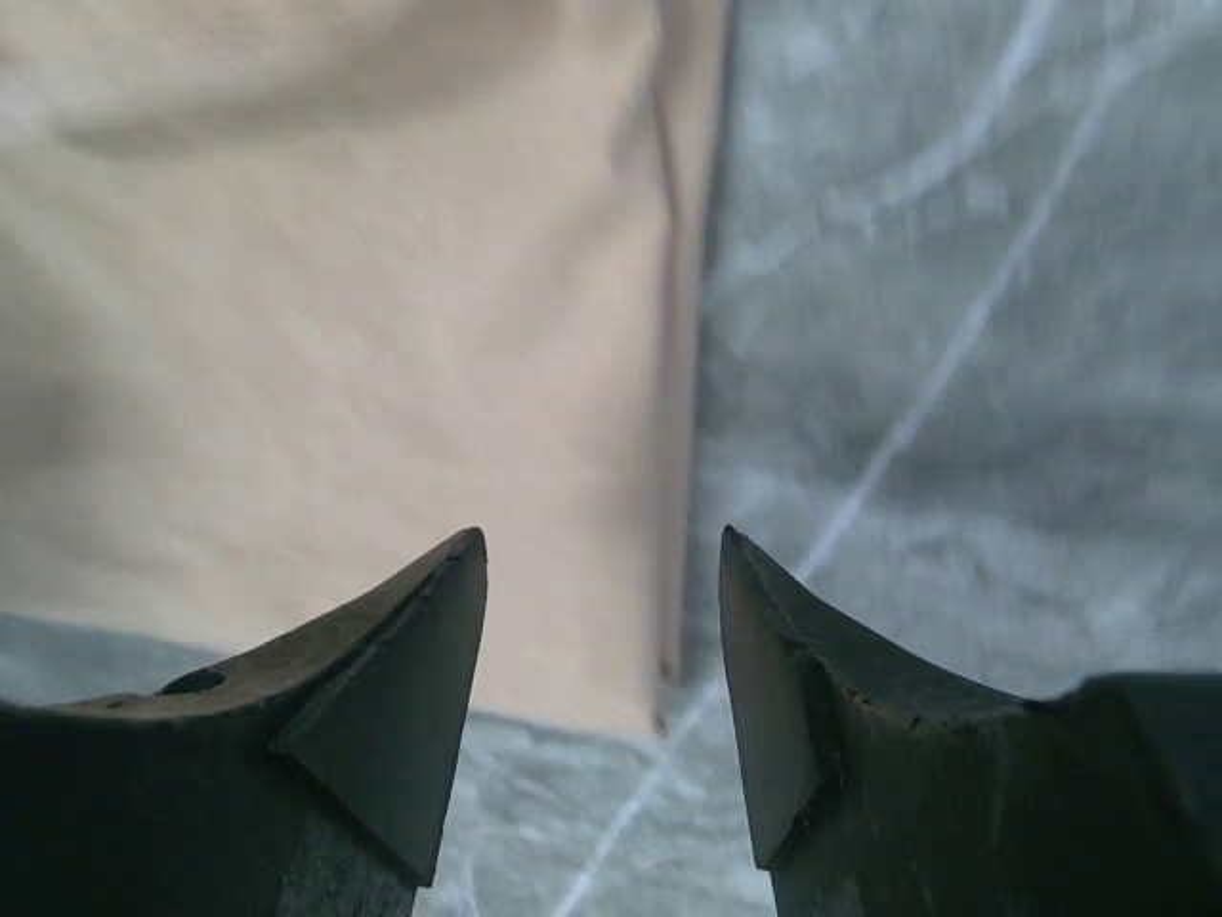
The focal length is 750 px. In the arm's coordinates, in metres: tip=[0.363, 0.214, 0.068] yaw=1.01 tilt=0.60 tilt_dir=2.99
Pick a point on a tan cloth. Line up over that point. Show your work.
Tan cloth: at (363, 310)
Going straight down, the gripper lands at: (664, 459)
Error right in the image ≈ -0.088 m
Error up in the image ≈ 0.036 m
Image right, in the arm's axes = (cos(yaw), sin(yaw)) = (cos(1.01), sin(1.01)) = (0.532, 0.847)
Image up, in the arm's axes = (-sin(yaw), cos(yaw)) = (-0.847, 0.532)
Move = error right × image right + error up × image up = -0.088 × (0.532, 0.847) + 0.036 × (-0.847, 0.532) = (-0.077, -0.055) m
New position = tip + move = (0.363, 0.214) + (-0.077, -0.055) = (0.286, 0.159) m
Distance to move = √((-0.077)² + (-0.055)²) = 0.095 m
Lined up before the move (within 0.02 m)? 0.095 ≥ 0.02, so no
